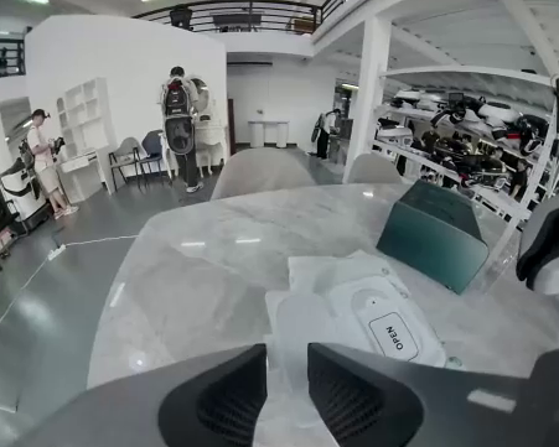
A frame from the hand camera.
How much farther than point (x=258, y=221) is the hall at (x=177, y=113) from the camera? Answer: Approximately 1.59 m.
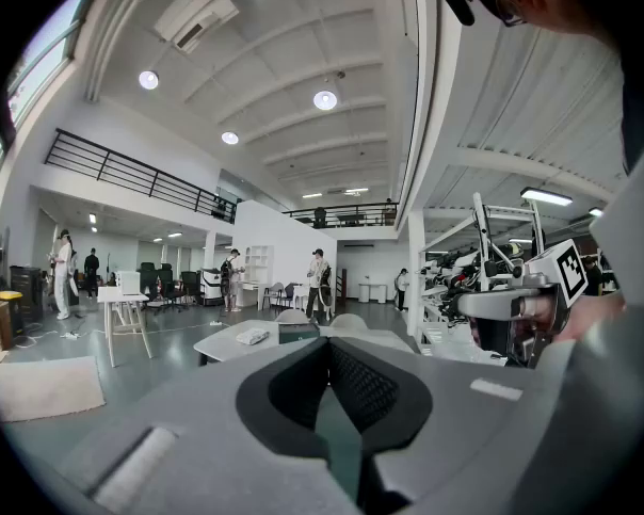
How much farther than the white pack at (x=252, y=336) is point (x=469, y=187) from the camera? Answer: Approximately 1.21 m.
